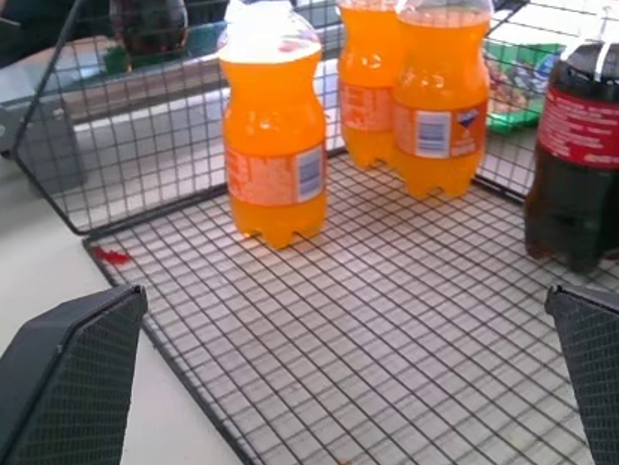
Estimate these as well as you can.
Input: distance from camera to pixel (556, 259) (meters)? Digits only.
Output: 0.339
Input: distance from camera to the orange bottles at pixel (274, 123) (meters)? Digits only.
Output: 0.332
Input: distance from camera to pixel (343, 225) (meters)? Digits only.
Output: 0.399
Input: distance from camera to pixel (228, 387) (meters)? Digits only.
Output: 0.277
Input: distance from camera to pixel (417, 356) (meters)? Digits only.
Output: 0.290
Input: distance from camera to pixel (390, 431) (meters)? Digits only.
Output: 0.252
